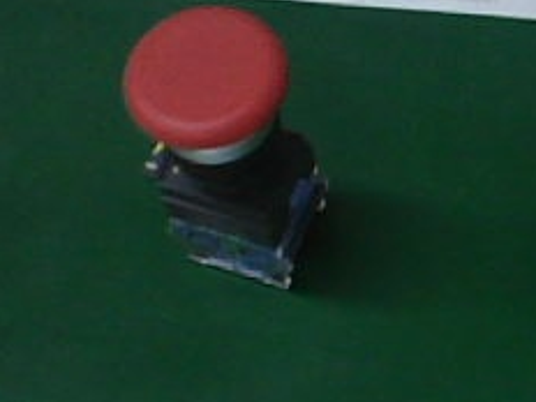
Question: how wide is the red button seen at x=209, y=70, more than 0.017 m?
Answer: Yes

Question: So how far away from us is the red button seen at x=209, y=70 in this picture in m? Leave out the unit.
Answer: 0.259

